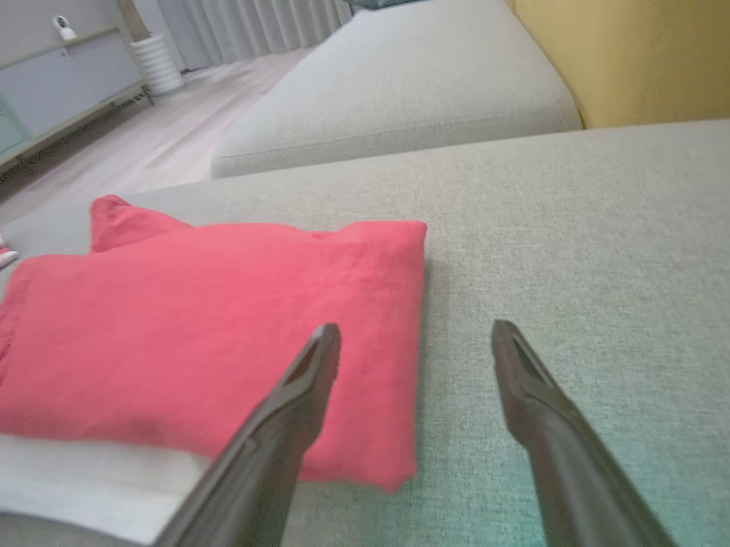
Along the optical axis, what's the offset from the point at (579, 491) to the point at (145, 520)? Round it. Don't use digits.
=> eight centimetres
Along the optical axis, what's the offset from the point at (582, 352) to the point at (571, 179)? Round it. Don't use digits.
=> ten centimetres
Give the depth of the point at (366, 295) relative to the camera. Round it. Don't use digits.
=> fifteen centimetres
